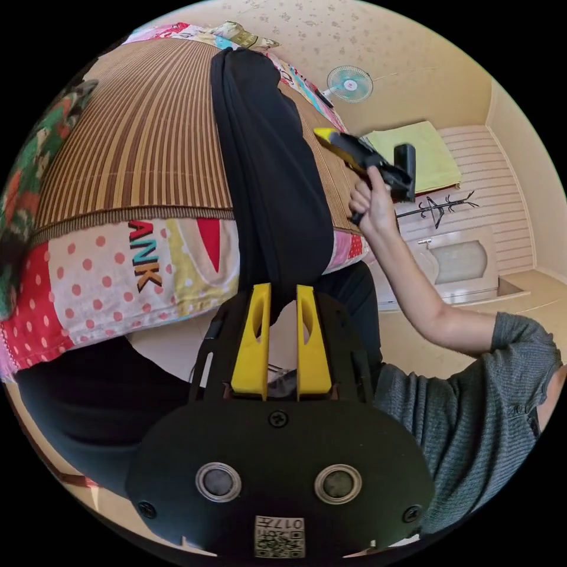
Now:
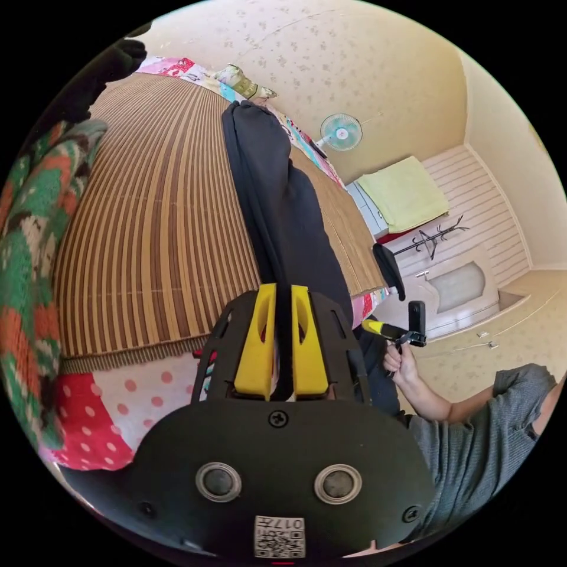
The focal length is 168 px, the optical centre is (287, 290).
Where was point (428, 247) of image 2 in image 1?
[434, 215]
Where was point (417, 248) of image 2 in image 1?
[423, 214]
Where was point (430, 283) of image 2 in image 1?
[431, 253]
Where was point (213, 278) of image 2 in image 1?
[169, 164]
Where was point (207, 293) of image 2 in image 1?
[159, 174]
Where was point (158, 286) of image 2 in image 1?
[119, 168]
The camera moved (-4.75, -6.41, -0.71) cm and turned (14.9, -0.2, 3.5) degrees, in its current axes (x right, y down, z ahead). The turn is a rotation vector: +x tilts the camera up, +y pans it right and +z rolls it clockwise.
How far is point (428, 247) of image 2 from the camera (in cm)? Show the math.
Match in image 1: (434, 215)
Lens distortion: too large to triangulate
Estimated depth ≈ 144.9 cm
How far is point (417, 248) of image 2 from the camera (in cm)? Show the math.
Match in image 1: (423, 214)
Lens distortion: too large to triangulate
Estimated depth ≈ 154.6 cm
